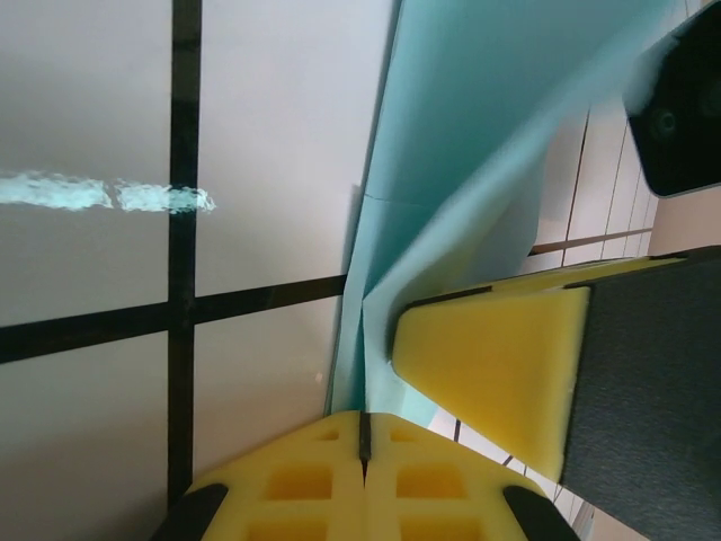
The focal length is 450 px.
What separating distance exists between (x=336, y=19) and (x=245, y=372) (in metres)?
0.06

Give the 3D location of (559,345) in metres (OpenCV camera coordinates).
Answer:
(0.035, 0.013, 0.078)

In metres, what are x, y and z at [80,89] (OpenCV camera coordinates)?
(-0.030, -0.020, 0.047)

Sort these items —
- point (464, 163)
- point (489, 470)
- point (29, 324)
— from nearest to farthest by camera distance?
point (29, 324) → point (489, 470) → point (464, 163)

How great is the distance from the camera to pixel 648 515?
0.07 m

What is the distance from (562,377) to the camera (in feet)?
0.26

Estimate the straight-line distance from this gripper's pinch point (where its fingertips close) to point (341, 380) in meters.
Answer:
0.01

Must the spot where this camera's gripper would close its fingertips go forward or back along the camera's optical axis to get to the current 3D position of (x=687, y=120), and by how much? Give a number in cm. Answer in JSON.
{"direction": "forward", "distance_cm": 2.6}

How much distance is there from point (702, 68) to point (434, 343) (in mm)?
100

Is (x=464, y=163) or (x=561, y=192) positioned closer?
(x=464, y=163)

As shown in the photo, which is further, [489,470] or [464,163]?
[464,163]

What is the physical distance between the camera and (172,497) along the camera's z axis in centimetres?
6.6

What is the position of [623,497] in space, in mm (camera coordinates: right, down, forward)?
(46, 39, 76)

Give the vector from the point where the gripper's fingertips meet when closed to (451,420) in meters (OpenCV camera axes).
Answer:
(0.029, 0.014, 0.051)

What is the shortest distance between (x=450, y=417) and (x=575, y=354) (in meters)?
0.07

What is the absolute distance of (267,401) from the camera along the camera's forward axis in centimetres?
7.8

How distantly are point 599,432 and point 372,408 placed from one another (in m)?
0.05

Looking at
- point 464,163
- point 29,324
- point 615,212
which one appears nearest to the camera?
point 29,324

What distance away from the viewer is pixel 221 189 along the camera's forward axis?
6.3 centimetres

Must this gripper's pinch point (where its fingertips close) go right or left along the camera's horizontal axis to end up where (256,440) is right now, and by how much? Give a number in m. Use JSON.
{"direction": "left", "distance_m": 0.019}

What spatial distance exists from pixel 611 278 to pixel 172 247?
0.235ft

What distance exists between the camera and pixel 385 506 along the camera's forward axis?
5.9 cm

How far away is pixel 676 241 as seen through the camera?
524mm

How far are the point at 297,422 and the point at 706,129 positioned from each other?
0.417 ft

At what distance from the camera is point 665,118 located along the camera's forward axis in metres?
0.12

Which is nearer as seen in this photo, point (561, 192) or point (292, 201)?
point (292, 201)

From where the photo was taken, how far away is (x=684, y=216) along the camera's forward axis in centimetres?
51.9
